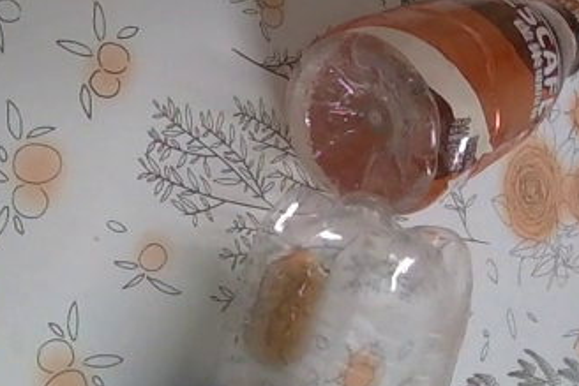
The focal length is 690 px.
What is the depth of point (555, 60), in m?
0.220
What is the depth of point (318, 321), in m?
0.180
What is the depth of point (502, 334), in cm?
28.0
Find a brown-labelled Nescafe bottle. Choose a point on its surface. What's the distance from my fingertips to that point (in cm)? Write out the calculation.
Where the fingertips would meet: at (278, 361), depth ≈ 9.4 cm
Brown-labelled Nescafe bottle: at (410, 96), depth ≈ 17.9 cm
Forward = object depth − fingertip depth = 17.9 − 9.4 = 8.5 cm
Right of the fingertips ≈ 3.6 cm
Down from the fingertips ≈ -3.8 cm
Straight-line distance = √(forward² + right² + down²) = √(8.5² + 3.6² + (-3.8)²) = 10.0 cm
